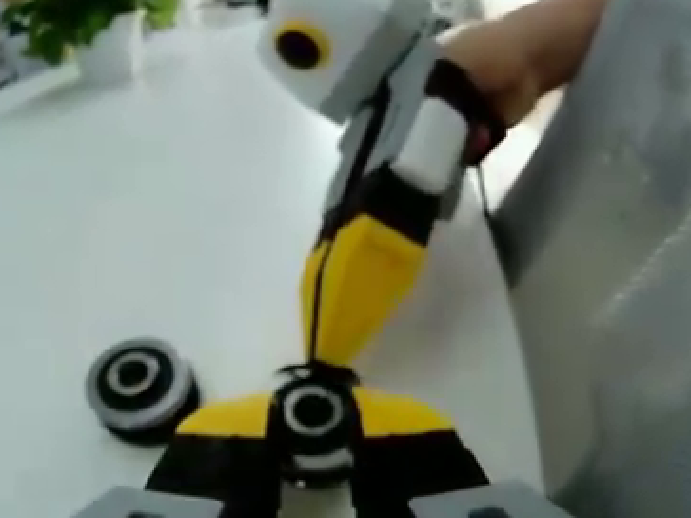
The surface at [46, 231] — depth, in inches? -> 9.2 in.
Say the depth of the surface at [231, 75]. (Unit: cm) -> 59.8 cm.
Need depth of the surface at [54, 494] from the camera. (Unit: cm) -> 10.1 cm.
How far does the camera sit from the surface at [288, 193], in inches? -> 10.9 in.
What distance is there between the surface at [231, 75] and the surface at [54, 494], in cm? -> 63.9 cm.
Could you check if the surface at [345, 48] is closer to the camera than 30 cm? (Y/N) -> Y.
